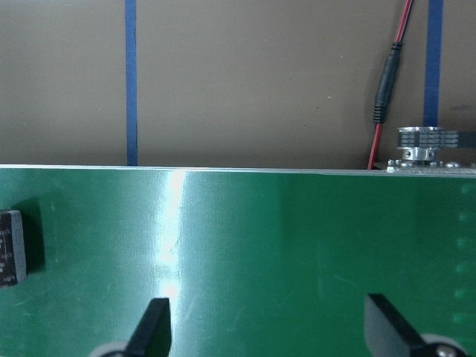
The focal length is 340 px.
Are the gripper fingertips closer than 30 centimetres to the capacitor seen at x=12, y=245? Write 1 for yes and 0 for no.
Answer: 1
